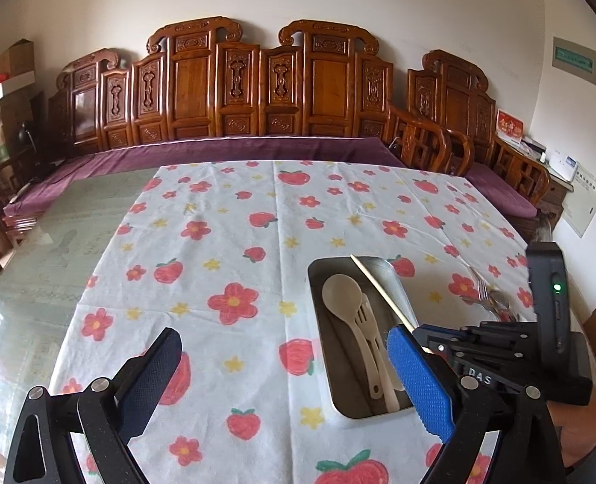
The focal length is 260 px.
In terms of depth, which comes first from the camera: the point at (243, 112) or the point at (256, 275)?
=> point at (256, 275)
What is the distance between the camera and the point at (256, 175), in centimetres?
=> 64.0
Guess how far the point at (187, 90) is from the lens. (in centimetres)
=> 110.5
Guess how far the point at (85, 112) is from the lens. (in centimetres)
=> 103.5
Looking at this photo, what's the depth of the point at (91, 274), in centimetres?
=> 35.4
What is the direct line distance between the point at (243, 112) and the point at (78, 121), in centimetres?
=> 105.5
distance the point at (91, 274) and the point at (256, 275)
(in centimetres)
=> 30.3
